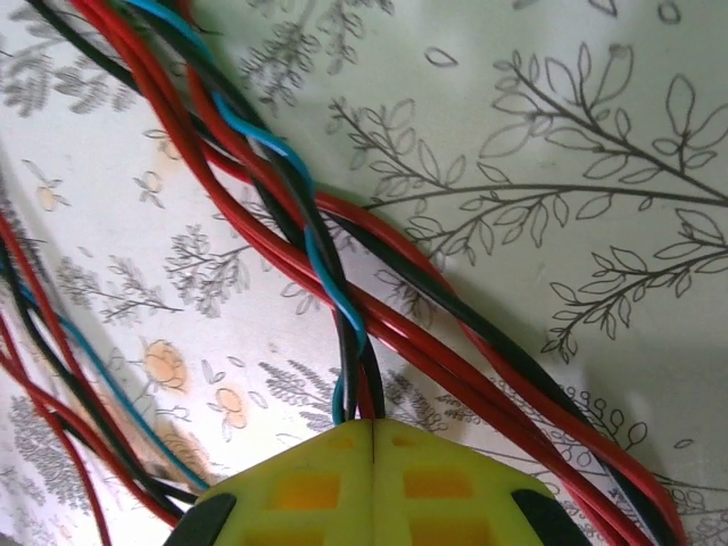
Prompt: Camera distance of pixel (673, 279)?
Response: approx. 6.9 centimeters

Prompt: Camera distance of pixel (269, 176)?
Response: approx. 9.1 centimeters

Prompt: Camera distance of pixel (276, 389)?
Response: approx. 11.8 centimeters

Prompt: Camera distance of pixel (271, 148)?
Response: approx. 8.9 centimeters

